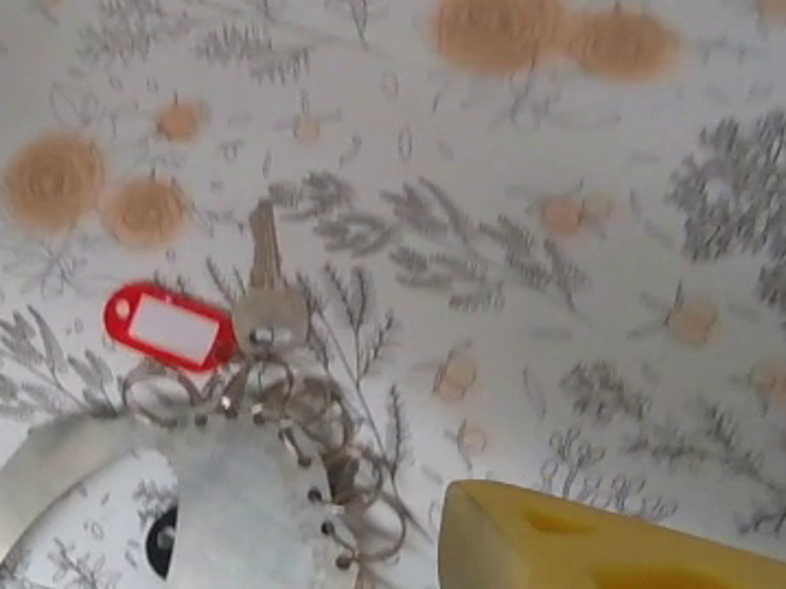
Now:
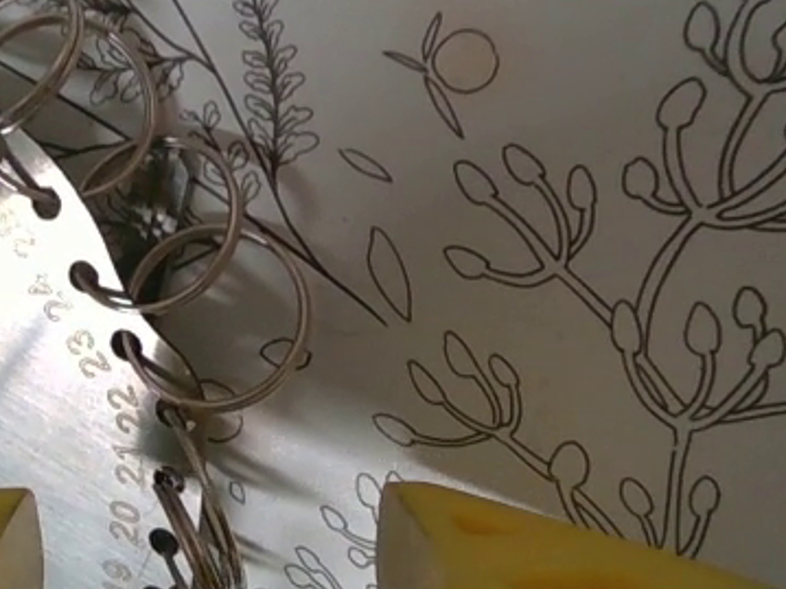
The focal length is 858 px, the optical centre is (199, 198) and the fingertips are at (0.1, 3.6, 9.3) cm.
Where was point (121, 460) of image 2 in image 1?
[312, 587]
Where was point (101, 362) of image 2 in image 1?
[314, 535]
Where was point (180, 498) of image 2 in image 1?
out of view
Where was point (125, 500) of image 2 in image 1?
out of view
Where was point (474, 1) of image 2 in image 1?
[479, 420]
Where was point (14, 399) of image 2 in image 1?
[262, 553]
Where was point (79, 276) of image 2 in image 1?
[313, 495]
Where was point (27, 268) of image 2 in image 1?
[288, 488]
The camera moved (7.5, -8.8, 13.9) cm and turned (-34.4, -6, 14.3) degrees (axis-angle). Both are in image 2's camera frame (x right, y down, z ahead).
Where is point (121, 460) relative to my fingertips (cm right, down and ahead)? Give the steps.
Same point in image 1: (312, 587)
Lens distortion: small
Without the rotation = (312, 587) rotated by (34.4, 6, -14.3) degrees = (421, 4)
Disparity in y = 4 - 460 = -456 px
Pixels from centre = 4 - 198 = -194 px
Depth = (focal length * move down - pixels from centre * move ahead) / disparity = (858 * (-8.8) - (-194) * 13.9) / (-456) = (-7550.4 - (-2696.6)) / (-456) = -4853.8 / (-456) = 10.6 cm
Right of the camera = (x - centre x) * depth / focal length = (121 - 199) * 10.6 / 858 = -1.0 cm
Down from the camera = (y - centre y) * depth / focal length = (460 - 198) * 10.6 / 858 = 3.2 cm
Offset = (right, down, depth) - fingertips = (-1.0, 3.2, 10.6) - (0.1, 3.6, 9.3) = (-1.1, -0.4, 1.3) cm
Is that point where the fingertips would close? maybe
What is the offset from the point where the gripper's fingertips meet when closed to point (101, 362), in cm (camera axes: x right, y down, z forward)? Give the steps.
Same point in image 1: (314, 535)
Lens distortion: small
Without the rotation = (314, 535) rotated by (34.4, 6, -14.3) degrees = (417, -43)
Disparity in y = -43 - 362 = -405 px
Pixels from centre = -43 - 198 = -241 px
Depth = (focal length * move down - pixels from centre * move ahead) / disparity = (858 * (-8.8) - (-241) * 13.9) / (-405) = (-7550.4 - (-3349.9)) / (-405) = -4200.5 / (-405) = 10.4 cm
Right of the camera = (x - centre x) * depth / focal length = (101 - 199) * 10.4 / 858 = -1.2 cm
Down from the camera = (y - centre y) * depth / focal length = (362 - 198) * 10.4 / 858 = 2.0 cm
Offset = (right, down, depth) - fingertips = (-1.2, 2.0, 10.4) - (0.1, 3.6, 9.3) = (-1.3, -1.6, 1.1) cm
Is that point where the fingertips would close? no
